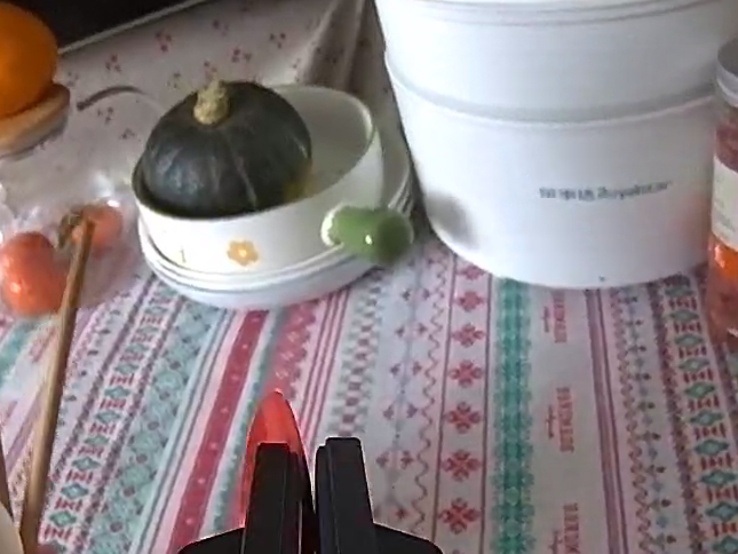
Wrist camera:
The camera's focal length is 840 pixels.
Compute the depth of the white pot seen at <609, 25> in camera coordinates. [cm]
roughly 34.0 cm
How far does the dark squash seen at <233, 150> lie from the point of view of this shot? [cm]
roughly 46.9 cm
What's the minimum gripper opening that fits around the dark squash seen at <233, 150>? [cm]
roughly 9.9 cm
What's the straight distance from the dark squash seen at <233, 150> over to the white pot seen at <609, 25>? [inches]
roughly 8.7 in
